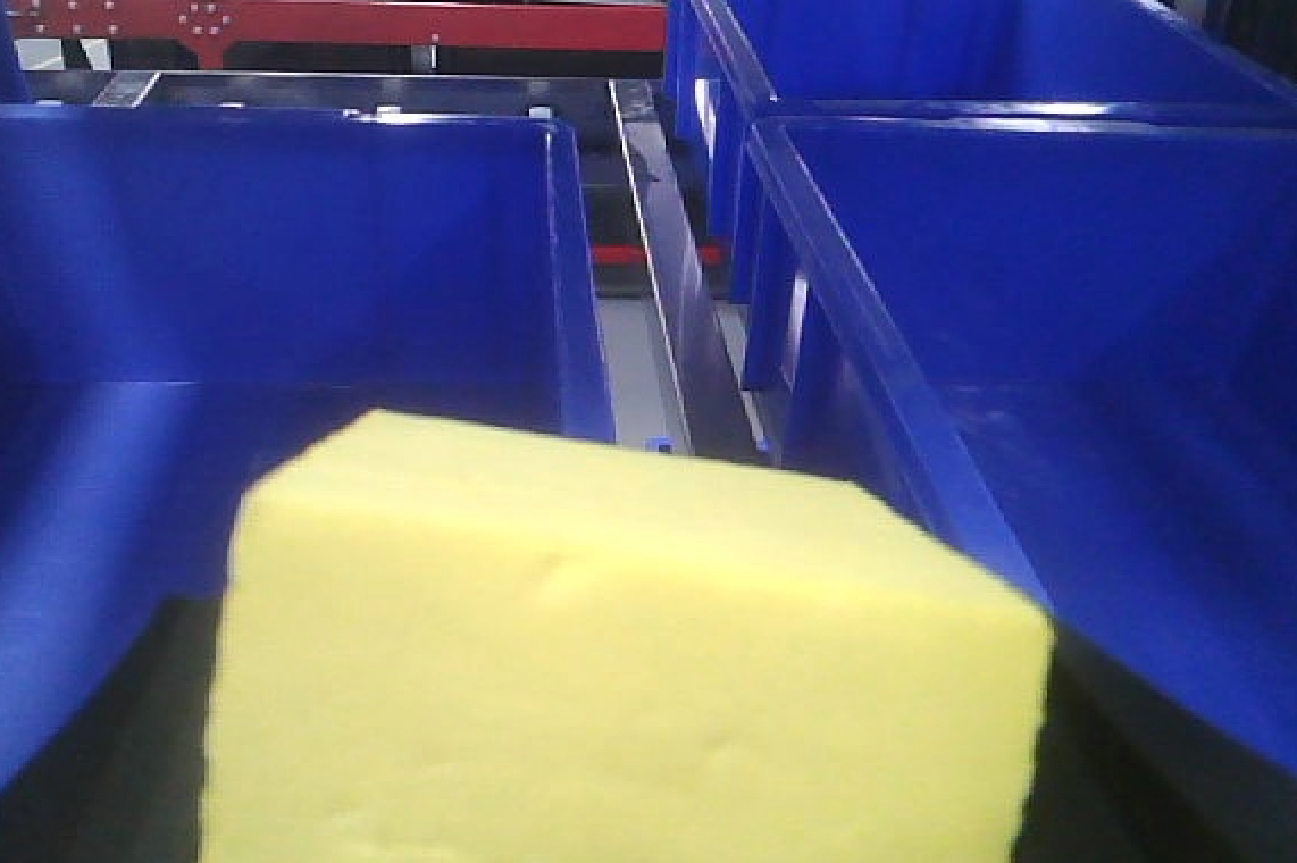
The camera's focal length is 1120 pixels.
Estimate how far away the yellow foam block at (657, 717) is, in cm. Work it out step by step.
Actual span: about 6.1 cm
Endpoints: (213, 671), (1037, 758)
Apparent span = sqrt((1037 - 213)^2 + (758 - 671)^2) = 829 px
Depth = focal length * actual span / apparent span = 1120 * 6.1 / 829 = 8.2 cm
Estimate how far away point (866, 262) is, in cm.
65.1
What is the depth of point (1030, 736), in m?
0.08
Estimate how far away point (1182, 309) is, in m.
0.68
